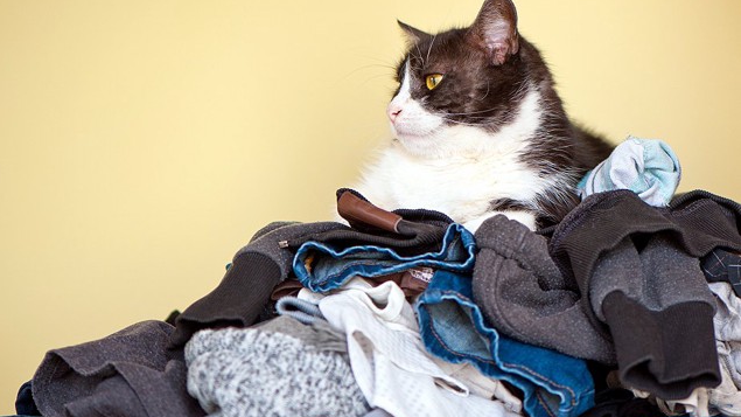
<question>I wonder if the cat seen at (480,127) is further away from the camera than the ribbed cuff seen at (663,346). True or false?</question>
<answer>True.</answer>
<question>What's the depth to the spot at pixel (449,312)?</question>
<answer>About 82.6 centimeters.</answer>
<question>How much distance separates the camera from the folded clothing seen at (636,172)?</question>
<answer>About 94.7 centimeters.</answer>
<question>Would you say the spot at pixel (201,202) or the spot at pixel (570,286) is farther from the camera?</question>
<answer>The spot at pixel (201,202).</answer>
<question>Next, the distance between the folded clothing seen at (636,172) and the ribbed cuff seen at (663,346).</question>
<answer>About 20.9 centimeters.</answer>
